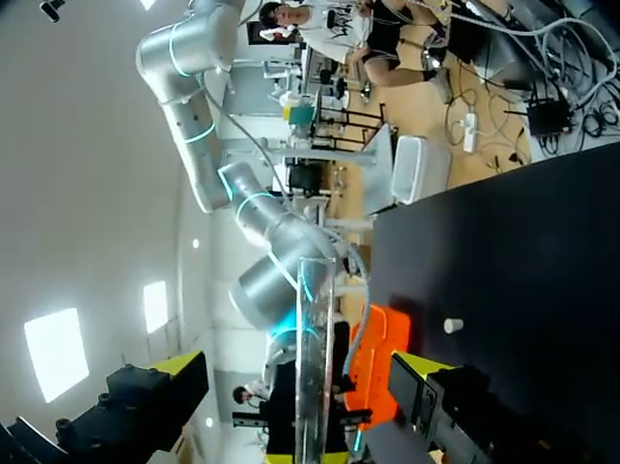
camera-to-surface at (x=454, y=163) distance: 1.35 m
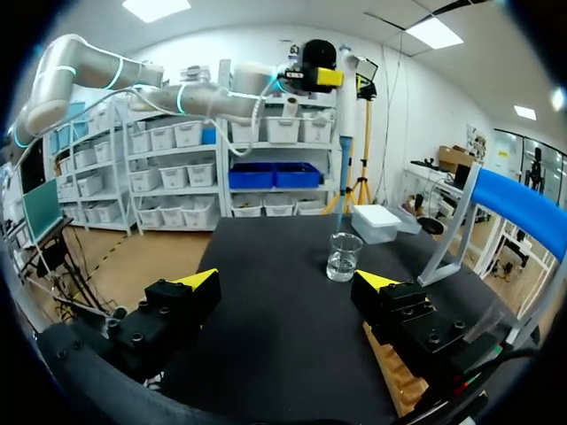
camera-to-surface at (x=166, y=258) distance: 1.46 m
